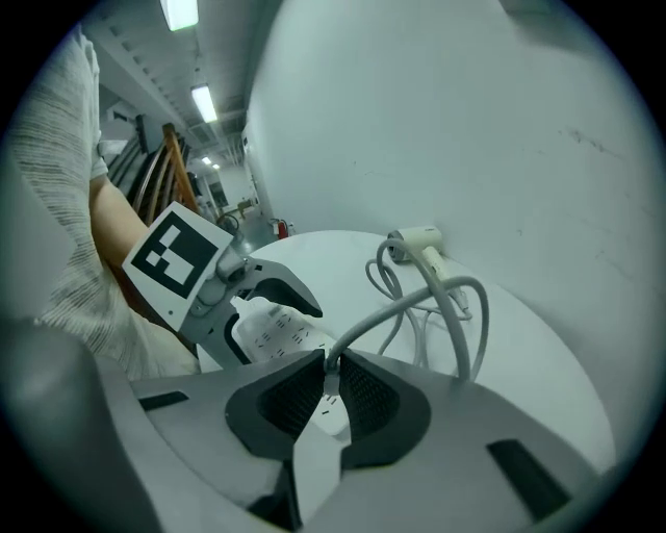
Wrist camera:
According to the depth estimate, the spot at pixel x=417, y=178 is 12.8 in from the camera.
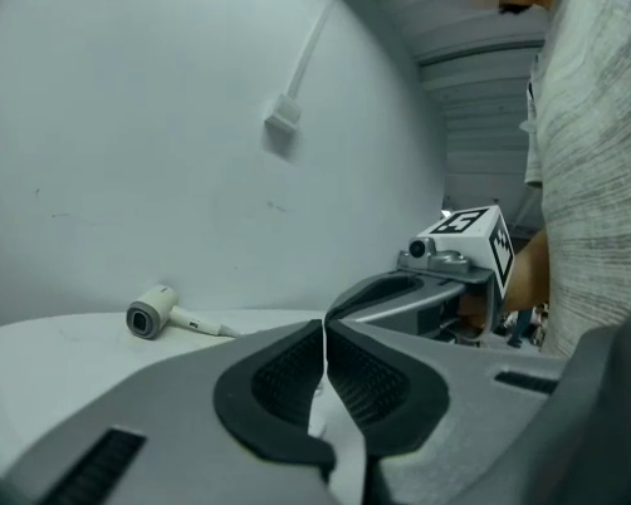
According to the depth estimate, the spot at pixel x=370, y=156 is 31.0 in from the camera.
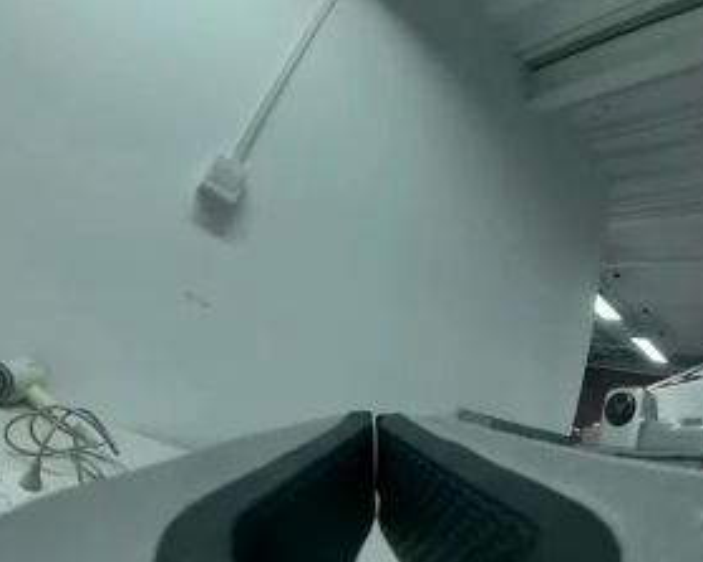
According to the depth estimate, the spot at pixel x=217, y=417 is 33.2 in from the camera.
